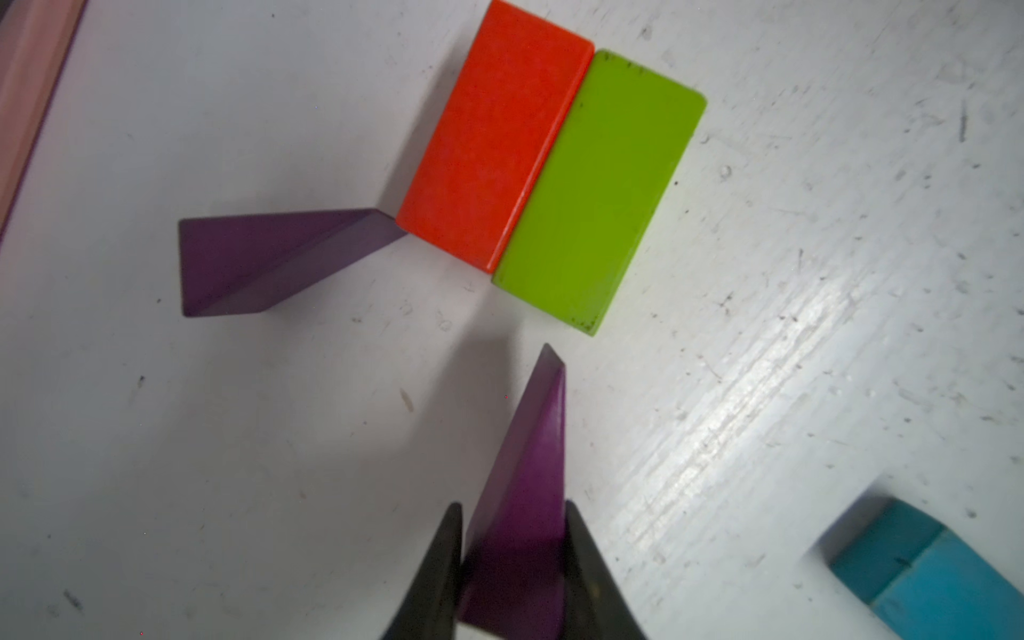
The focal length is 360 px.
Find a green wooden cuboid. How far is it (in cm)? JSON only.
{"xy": [634, 114], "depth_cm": 8.7}
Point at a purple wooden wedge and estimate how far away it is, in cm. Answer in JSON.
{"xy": [250, 258], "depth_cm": 9.9}
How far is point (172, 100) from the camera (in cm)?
13.2
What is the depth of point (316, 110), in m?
0.126
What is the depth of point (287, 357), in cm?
13.0
